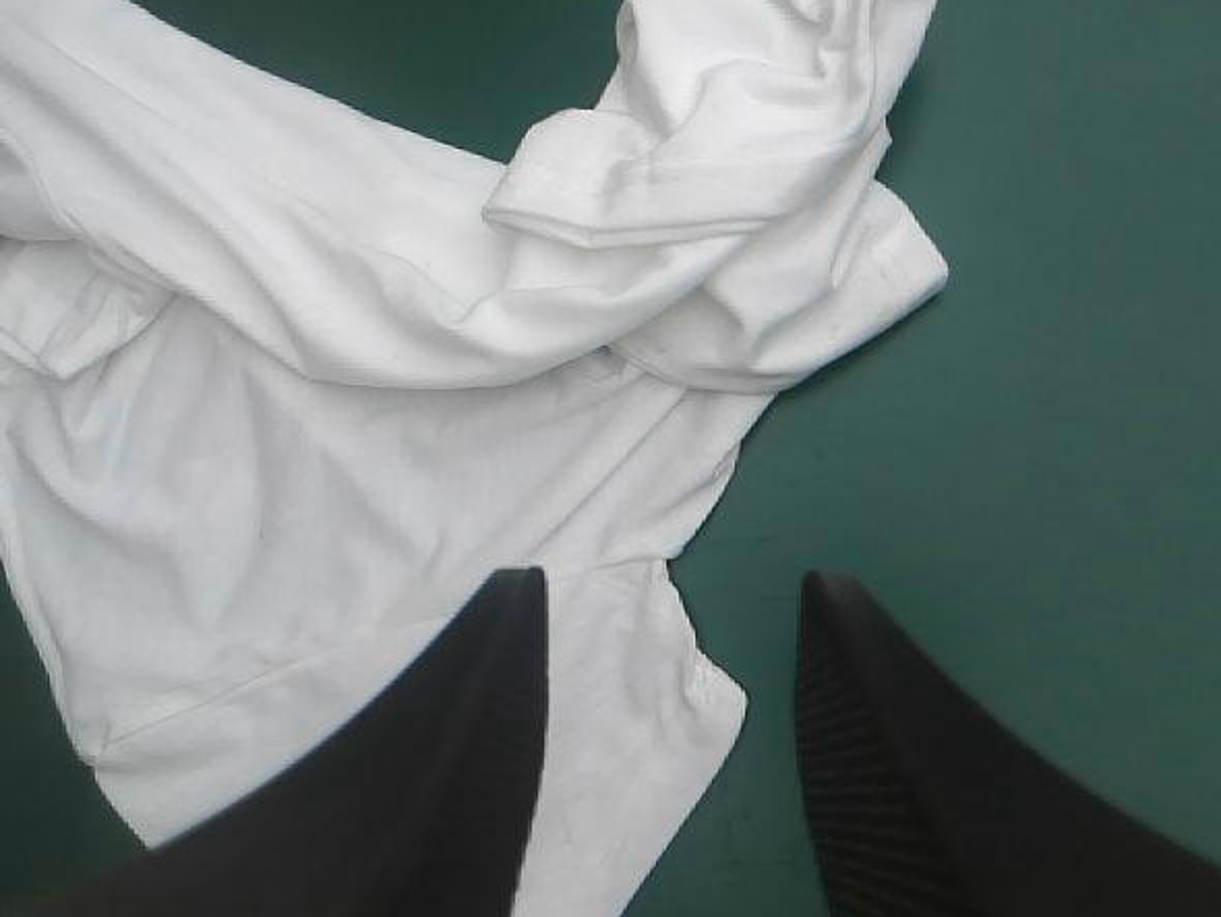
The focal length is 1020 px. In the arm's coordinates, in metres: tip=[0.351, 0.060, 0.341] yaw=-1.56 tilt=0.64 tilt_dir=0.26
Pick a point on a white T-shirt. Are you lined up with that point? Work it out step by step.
White T-shirt: at (338, 365)
Going straight down, the gripper lands at: (788, 644)
Gap right in the image ≈ -0.182 m
Gap up in the image ≈ 0.108 m
Image right, in the arm's axes = (cos(yaw), sin(yaw)) = (cos(-1.56), sin(-1.56)) = (0.011, -1.000)
Image up, in the arm's axes = (-sin(yaw), cos(yaw)) = (1.000, 0.011)
Move = gap right * image right + gap up * image up = -0.182 * (0.011, -1.000) + 0.108 * (1.000, 0.011) = (0.106, 0.183) m
New position = tip + move = (0.351, 0.060) + (0.106, 0.183) = (0.457, 0.243) m
Length of the move = sqrt(0.106^2 + 0.183^2) = 0.211 m
Lined up (within 0.02 m)? 0.211 >= 0.02, so no
